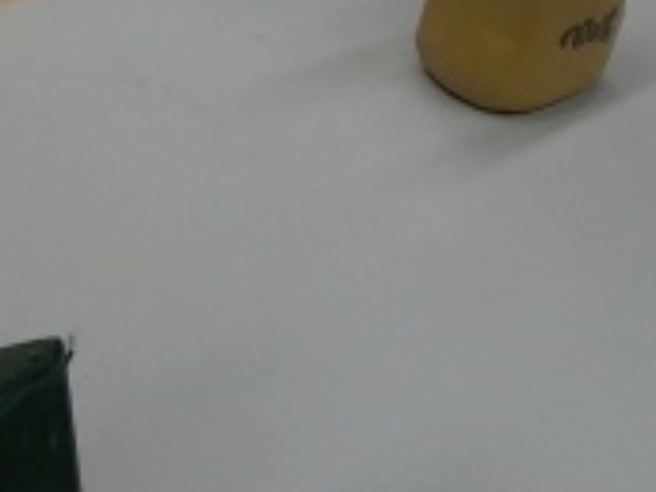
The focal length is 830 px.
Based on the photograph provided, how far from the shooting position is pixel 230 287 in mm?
257

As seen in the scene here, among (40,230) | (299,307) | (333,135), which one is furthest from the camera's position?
(333,135)

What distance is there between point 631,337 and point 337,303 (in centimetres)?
9.0

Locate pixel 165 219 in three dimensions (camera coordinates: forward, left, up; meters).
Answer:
(0.282, 0.054, 0.008)

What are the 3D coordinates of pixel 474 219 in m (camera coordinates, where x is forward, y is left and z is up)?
(0.289, -0.051, 0.009)

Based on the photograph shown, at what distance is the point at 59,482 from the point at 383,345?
16.3 cm

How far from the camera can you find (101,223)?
0.919ft

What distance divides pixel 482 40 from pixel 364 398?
6.50 inches

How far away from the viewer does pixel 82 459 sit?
0.678 ft

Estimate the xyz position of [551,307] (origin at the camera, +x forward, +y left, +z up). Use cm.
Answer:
(25.6, -7.0, -1.9)

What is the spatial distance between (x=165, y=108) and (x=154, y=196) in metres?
0.057

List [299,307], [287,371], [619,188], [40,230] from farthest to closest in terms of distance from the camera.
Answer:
[619,188] → [40,230] → [299,307] → [287,371]

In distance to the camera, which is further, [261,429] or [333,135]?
[333,135]

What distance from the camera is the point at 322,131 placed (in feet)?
1.074

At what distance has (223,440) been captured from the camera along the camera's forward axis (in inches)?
8.38

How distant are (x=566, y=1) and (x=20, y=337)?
22.4 centimetres

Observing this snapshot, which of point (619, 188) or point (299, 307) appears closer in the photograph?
point (299, 307)

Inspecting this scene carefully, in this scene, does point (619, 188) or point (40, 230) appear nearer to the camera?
point (40, 230)

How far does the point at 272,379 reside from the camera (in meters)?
0.229

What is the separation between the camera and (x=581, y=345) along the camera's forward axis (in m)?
0.243

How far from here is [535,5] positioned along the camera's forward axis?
1.025ft

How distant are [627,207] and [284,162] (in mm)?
125

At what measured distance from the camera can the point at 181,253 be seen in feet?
0.882
